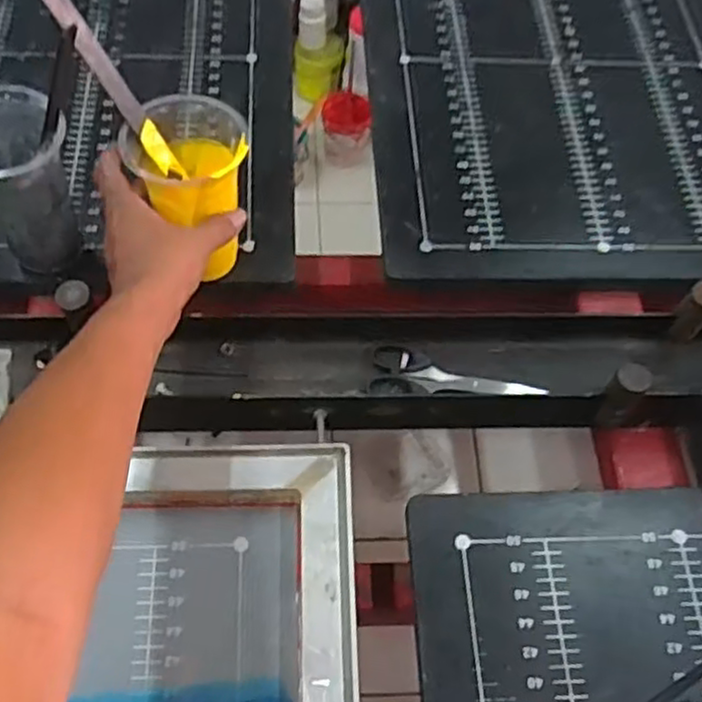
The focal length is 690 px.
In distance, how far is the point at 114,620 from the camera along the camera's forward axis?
0.429 metres

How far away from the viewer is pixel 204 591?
44.9cm

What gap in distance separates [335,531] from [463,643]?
0.381ft

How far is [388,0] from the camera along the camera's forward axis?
2.829ft

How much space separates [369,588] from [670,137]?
1.813ft

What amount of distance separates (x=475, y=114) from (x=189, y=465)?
1.567 ft

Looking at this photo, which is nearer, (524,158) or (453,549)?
(453,549)

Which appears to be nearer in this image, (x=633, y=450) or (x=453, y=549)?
(x=453, y=549)

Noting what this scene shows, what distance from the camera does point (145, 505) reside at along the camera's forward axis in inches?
18.58

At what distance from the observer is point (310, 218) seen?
76.45 inches

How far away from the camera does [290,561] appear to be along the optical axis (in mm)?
464

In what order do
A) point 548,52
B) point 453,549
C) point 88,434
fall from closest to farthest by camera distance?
1. point 88,434
2. point 453,549
3. point 548,52

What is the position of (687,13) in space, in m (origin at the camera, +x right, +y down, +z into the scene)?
(0.380, -0.365, 0.896)

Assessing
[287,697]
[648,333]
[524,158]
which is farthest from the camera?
[524,158]

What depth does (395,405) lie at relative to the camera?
51.9cm

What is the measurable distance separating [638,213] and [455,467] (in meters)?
0.884

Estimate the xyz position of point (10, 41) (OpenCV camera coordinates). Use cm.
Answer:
(-35.4, -30.7, 79.2)

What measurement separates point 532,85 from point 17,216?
0.528m

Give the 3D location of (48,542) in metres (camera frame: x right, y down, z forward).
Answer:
(-0.123, 0.079, 0.268)

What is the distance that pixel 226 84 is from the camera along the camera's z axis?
0.763m

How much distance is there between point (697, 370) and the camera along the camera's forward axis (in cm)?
57.8

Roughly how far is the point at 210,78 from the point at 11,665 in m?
0.653

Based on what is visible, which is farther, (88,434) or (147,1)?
(147,1)
